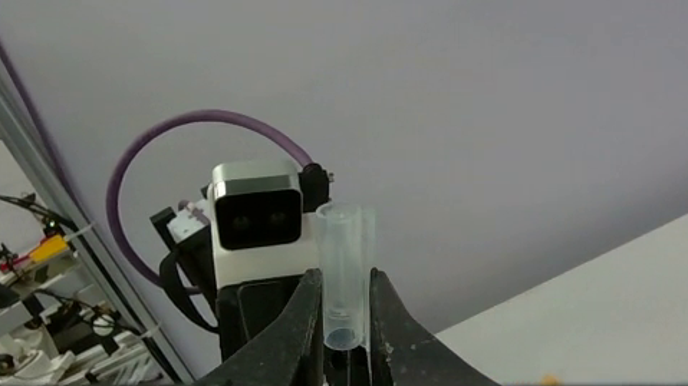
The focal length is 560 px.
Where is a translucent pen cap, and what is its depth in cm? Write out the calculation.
Position in the image: (346, 224)
Opposite edges: (322, 276), (369, 276)
Span in pixels = 369 − 322 = 47 px
True span ≈ 1.2 cm
Depth = focal length × true span ÷ span in pixels = 560 × 1.2 ÷ 47 = 14.3 cm
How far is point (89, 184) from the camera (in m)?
0.77
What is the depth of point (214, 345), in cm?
83.1
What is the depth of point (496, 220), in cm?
82.0
